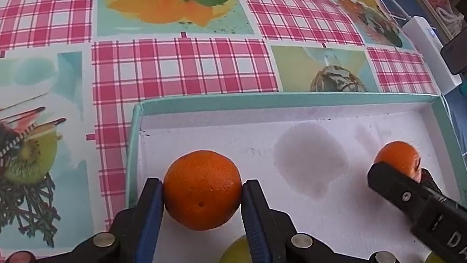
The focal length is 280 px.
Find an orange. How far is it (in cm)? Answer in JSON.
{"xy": [203, 183], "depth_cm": 11.2}
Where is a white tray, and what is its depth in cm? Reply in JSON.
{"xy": [311, 148], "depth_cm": 17.8}
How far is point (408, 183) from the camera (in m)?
0.126
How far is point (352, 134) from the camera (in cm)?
19.4
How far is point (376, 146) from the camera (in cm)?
19.5
